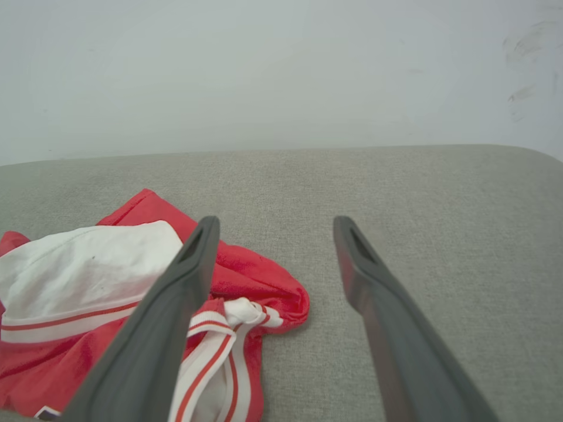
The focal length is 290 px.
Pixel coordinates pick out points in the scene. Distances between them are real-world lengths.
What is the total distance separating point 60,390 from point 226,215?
20.5cm

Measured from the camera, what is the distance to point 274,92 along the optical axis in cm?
58.6

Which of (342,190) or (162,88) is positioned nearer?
(342,190)

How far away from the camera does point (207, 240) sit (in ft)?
0.301

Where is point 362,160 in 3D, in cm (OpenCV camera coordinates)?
(11.6, -7.4, 41.7)

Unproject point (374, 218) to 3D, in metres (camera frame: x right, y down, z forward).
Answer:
(0.098, 0.008, 0.306)

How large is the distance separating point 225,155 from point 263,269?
0.285 metres

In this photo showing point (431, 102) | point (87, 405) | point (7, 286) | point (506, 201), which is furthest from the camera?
point (431, 102)

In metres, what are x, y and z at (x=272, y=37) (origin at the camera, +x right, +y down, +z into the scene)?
(-0.017, -0.325, 0.526)

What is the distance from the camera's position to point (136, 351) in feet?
0.197

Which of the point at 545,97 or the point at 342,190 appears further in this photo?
the point at 545,97

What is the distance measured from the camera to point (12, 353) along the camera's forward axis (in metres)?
0.195

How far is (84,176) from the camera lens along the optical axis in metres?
0.448

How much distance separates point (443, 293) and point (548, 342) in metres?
0.074

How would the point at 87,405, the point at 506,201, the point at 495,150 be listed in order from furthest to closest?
the point at 495,150 → the point at 506,201 → the point at 87,405

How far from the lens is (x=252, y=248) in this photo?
28.3cm

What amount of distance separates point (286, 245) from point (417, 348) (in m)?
0.221

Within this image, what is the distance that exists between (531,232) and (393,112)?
1.235 ft

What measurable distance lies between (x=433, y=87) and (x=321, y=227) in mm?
431

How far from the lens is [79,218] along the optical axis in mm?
347

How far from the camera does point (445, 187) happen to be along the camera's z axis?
345 mm

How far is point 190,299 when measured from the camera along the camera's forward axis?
0.079 meters

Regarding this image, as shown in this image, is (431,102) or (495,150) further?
(431,102)
